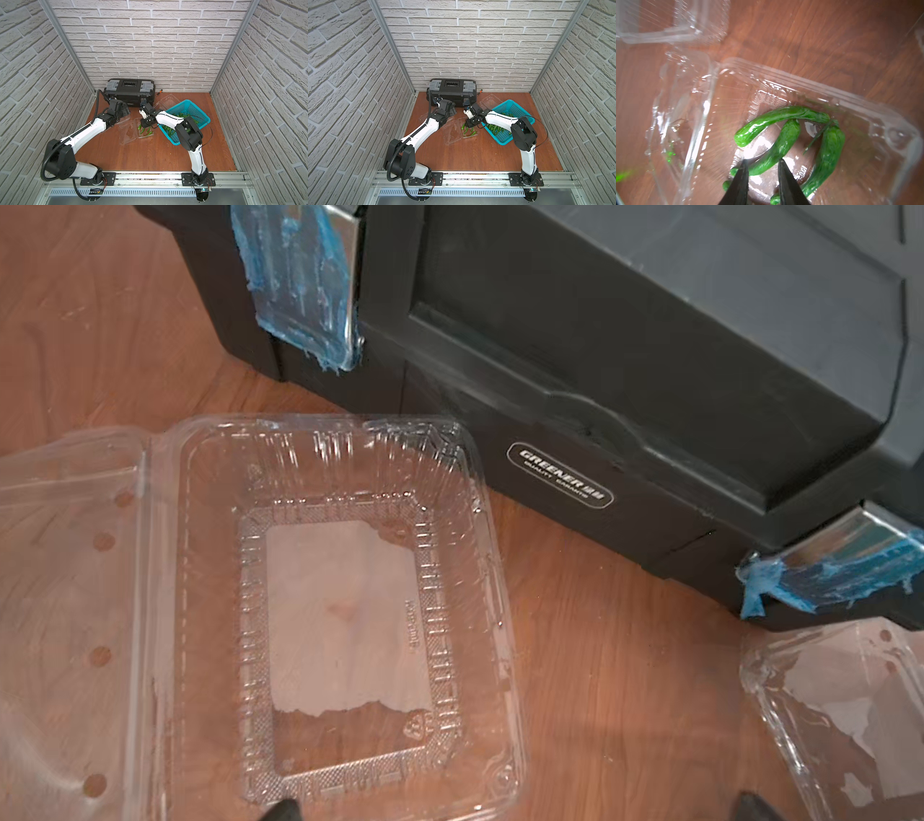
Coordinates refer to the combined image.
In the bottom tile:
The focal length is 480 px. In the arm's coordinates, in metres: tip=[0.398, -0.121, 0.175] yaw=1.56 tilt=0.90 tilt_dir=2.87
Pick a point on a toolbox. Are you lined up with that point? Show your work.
Toolbox: pixel (663, 315)
Spot straight below the gripper: (422, 767)
Error right in the picture ≈ 0.046 m
Error up in the picture ≈ 0.128 m
Picture right, in the arm's axes = (cos(yaw), sin(yaw)) = (cos(1.56), sin(1.56)) = (0.011, 1.000)
Picture up, in the arm's axes = (-sin(yaw), cos(yaw)) = (-1.000, 0.011)
Move = error right × picture right + error up × picture up = 0.046 × (0.011, 1.000) + 0.128 × (-1.000, 0.011) = (-0.127, 0.047) m
Goal = tip + move = (0.398, -0.121) + (-0.127, 0.047) = (0.271, -0.074) m
Length of the move = √((-0.127)² + 0.047²) = 0.135 m
Lined up (within 0.02 m)? 0.135 ≥ 0.02, so no
